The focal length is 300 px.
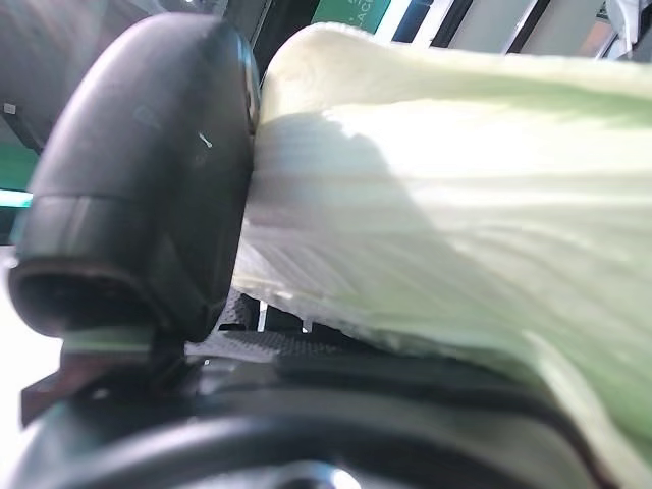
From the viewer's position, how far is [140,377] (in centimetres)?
5.1

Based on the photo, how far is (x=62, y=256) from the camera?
0.149 feet

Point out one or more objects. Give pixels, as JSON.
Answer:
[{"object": "cabbage", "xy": [437, 183]}]

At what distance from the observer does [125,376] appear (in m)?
0.051

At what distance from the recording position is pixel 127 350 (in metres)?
0.052

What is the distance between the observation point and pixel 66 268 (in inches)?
1.79

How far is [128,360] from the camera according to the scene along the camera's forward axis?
5.2 cm
